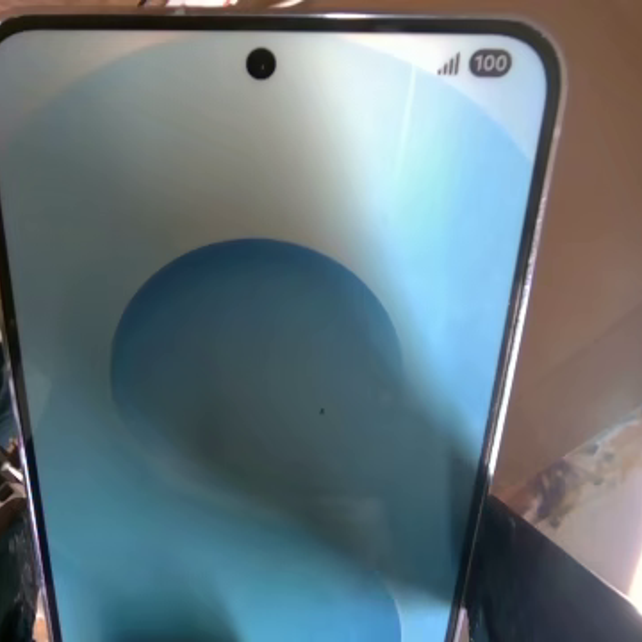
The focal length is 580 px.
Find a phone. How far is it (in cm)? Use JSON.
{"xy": [264, 172], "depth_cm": 7.3}
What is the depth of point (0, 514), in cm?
8.4
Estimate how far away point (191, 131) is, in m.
0.072
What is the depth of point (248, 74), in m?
0.069
